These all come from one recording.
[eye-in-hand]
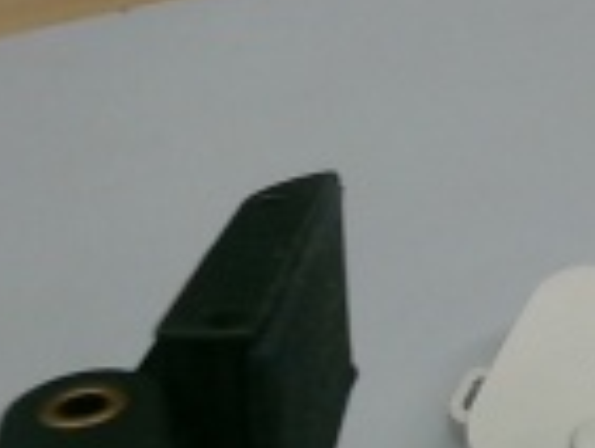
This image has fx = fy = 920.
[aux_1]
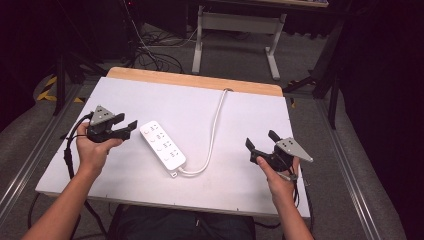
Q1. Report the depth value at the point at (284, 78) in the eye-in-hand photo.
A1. 35.2 cm

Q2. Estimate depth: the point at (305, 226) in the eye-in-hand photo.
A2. 10.0 cm

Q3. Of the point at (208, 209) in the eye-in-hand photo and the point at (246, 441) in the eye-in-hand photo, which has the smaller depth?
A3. the point at (246, 441) in the eye-in-hand photo

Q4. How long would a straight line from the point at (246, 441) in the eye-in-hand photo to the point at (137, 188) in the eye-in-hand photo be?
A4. 24.2 cm

